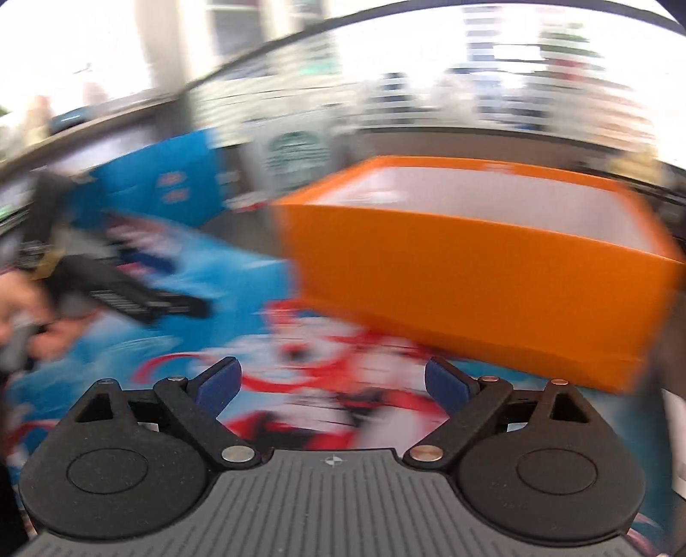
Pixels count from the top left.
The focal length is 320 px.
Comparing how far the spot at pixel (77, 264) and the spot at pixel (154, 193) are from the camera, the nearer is the spot at pixel (77, 264).
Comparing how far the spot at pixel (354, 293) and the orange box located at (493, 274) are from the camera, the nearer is the orange box located at (493, 274).
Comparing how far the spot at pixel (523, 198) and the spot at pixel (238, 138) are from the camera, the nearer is the spot at pixel (523, 198).
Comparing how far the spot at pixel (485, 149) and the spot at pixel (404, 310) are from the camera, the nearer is the spot at pixel (404, 310).
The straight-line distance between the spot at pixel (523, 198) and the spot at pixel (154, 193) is 57 cm.
